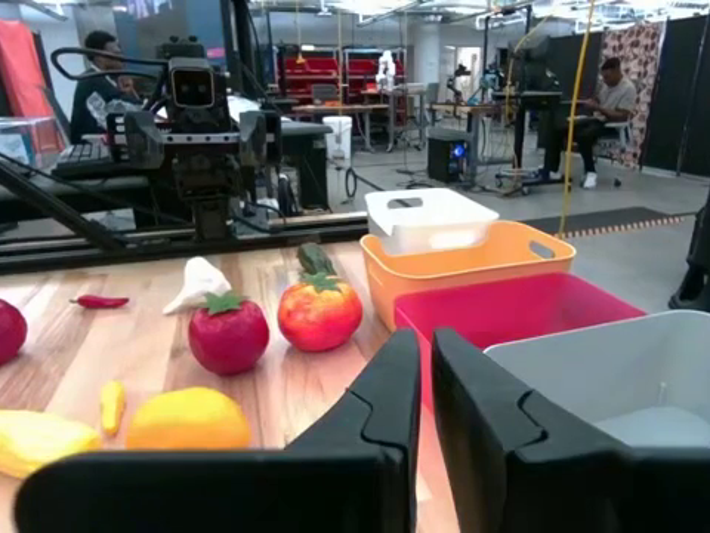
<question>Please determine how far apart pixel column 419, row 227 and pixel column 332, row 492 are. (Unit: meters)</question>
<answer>0.542</answer>
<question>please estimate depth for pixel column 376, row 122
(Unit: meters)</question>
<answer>5.209</answer>
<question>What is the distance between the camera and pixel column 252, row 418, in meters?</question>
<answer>0.368</answer>
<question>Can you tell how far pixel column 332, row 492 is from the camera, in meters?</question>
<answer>0.036</answer>
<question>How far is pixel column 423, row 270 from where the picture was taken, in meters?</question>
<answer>0.570</answer>
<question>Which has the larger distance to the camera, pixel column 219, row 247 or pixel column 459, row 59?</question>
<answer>pixel column 459, row 59</answer>
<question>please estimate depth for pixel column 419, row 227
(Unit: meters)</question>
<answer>0.568</answer>
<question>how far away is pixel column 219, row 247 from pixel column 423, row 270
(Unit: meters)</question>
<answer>0.334</answer>
